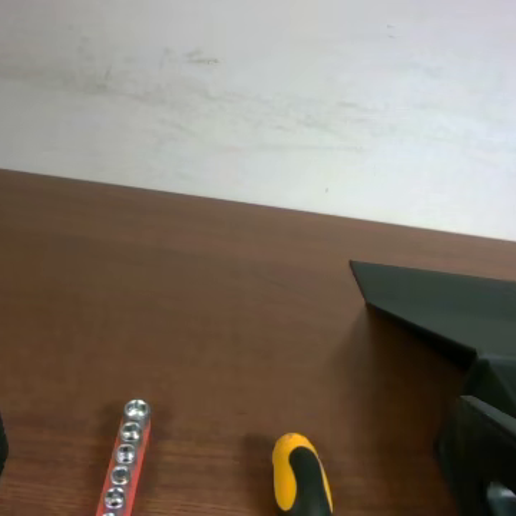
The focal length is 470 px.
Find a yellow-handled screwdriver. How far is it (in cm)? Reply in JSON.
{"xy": [301, 480], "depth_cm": 24.3}
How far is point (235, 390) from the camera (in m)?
0.33
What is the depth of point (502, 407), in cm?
26.1
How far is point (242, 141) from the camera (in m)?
0.59
